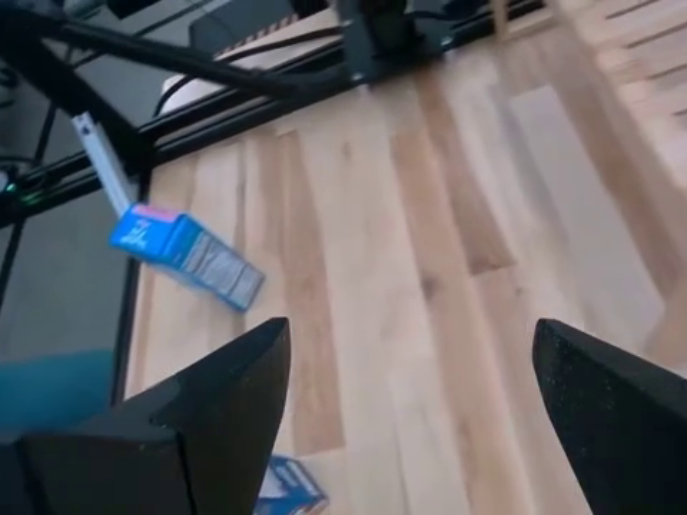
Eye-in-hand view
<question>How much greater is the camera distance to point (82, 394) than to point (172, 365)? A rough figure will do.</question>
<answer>5 inches</answer>
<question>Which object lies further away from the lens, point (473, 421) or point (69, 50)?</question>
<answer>point (69, 50)</answer>
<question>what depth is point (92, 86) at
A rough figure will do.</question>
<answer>21 inches</answer>
